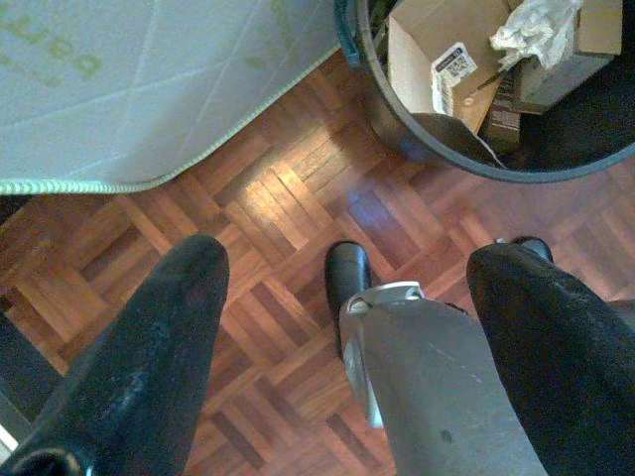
Query: whats closer to the camera the surface at (580, 364) or the surface at (351, 432)
Result: The surface at (580, 364)
Query: Give me the depth of the surface at (129, 72). Give it in inches. A rough figure will do. Spell it out.
Result: Twelve inches
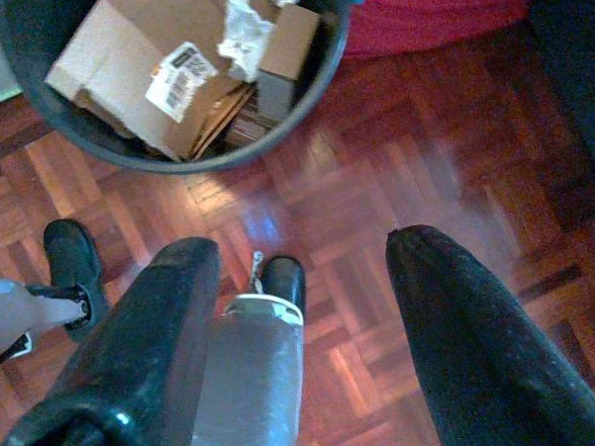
Query: whats closer to the camera the surface at (315, 14) or the parquet floor at (407, 176)
Result: The surface at (315, 14)
Query: Give me the depth of the surface at (300, 233). Give it in inches. A rough figure will do. Spell it out.
Result: Twenty-five inches
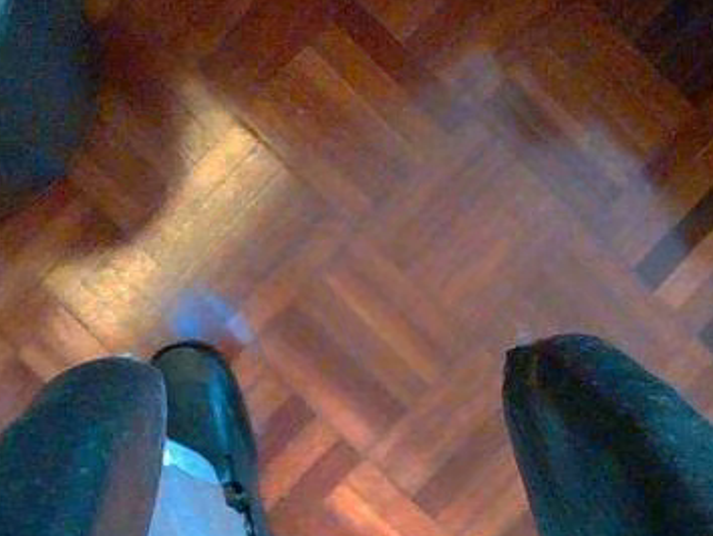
Query: Give me the depth of the surface at (254, 383). Give it in inches. A rough figure will do. Spell it out.
Result: Twenty-five inches
